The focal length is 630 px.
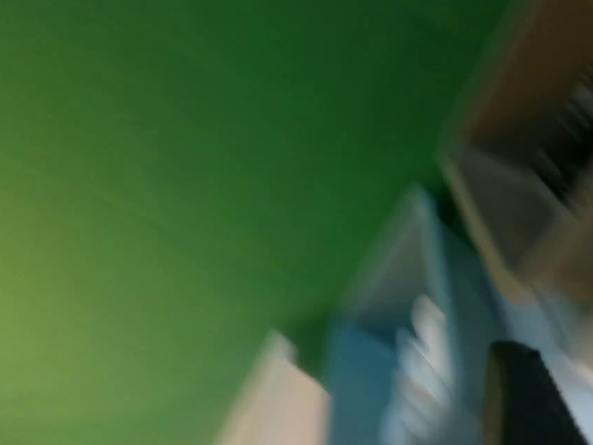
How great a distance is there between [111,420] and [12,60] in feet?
1.60

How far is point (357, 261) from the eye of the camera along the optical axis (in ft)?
2.43

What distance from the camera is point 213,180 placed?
706 mm

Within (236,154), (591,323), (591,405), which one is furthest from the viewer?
(236,154)

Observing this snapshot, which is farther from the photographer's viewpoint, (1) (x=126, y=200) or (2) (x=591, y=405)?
(1) (x=126, y=200)

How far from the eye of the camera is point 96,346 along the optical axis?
825 millimetres

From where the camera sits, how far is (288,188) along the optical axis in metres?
0.70

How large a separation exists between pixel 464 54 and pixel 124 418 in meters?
0.65

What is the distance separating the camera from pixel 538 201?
575 millimetres

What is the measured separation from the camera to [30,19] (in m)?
0.64

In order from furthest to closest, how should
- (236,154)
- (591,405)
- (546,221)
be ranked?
(236,154)
(546,221)
(591,405)

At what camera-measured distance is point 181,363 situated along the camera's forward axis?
83.3cm

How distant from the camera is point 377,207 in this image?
707 millimetres

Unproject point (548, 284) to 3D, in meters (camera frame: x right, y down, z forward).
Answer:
(0.160, 0.039, 0.390)

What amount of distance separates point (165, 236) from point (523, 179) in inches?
15.83

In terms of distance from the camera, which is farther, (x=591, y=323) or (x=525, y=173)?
(x=525, y=173)

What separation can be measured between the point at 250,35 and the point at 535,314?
0.38 metres

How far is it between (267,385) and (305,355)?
0.06 meters

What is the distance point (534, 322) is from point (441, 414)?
0.15m

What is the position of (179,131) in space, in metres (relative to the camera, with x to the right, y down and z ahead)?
(-0.123, -0.096, 0.681)

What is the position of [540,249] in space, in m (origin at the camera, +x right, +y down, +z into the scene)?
(0.185, 0.021, 0.467)

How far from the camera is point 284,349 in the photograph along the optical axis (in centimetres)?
78.7
